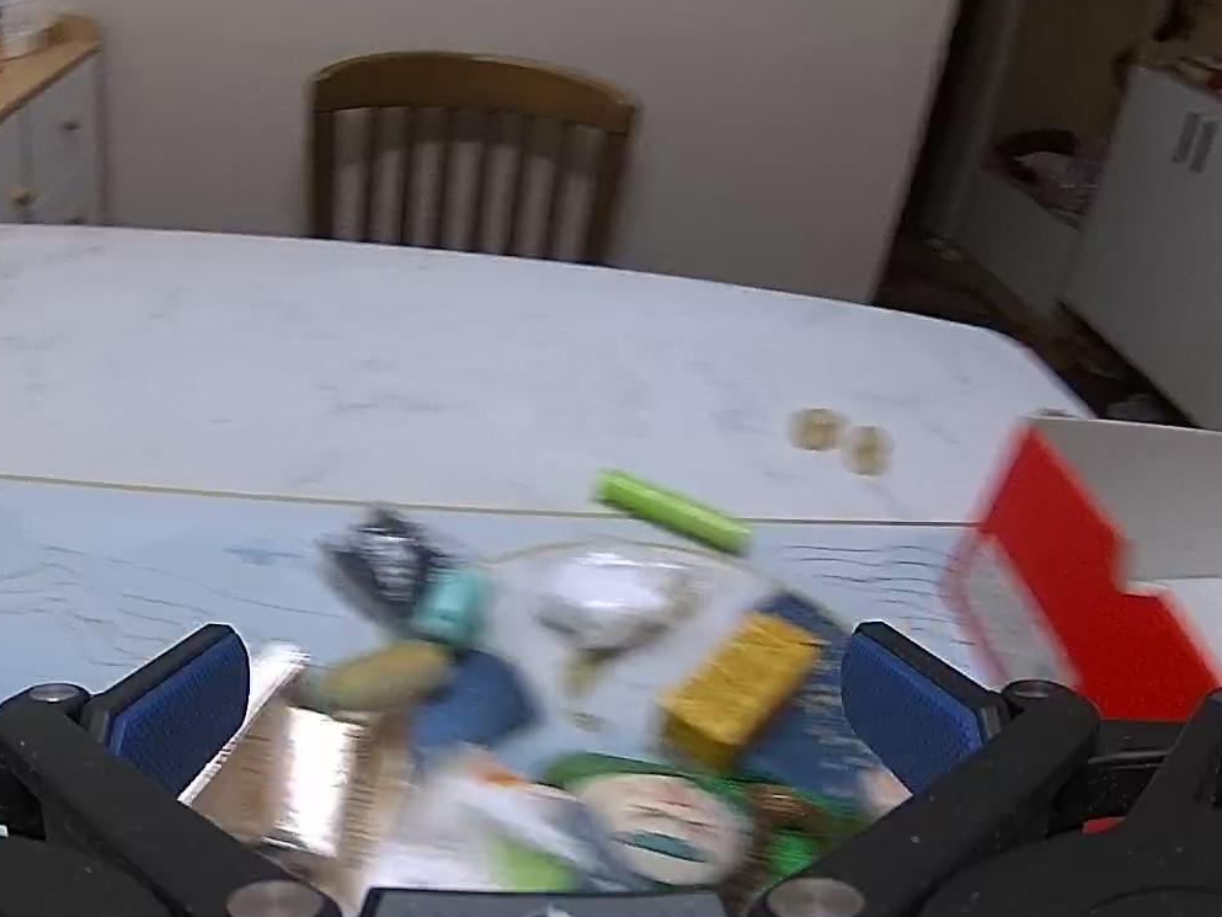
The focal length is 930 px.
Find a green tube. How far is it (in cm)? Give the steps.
Location: (620, 489)
Edges: (597, 481), (748, 541)
Span in the image = sqrt((748 - 597)^2 + (541 - 481)^2) = 162 px
Real span: about 8.3 cm
Distance = focal length * real span / span in the image = 930 * 8.3 / 162 = 47.6 cm
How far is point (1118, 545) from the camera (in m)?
0.330
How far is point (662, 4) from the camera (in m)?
1.238
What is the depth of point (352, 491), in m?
0.457
